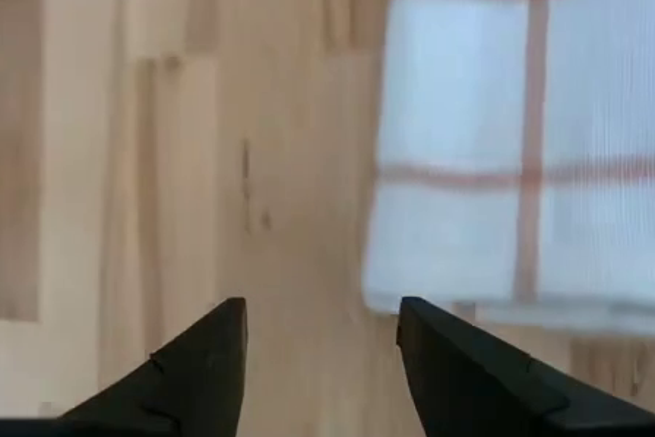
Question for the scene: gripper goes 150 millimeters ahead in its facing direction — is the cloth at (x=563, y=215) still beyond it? no
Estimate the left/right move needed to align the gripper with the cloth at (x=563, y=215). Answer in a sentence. I'd say 90 millimeters to the right.
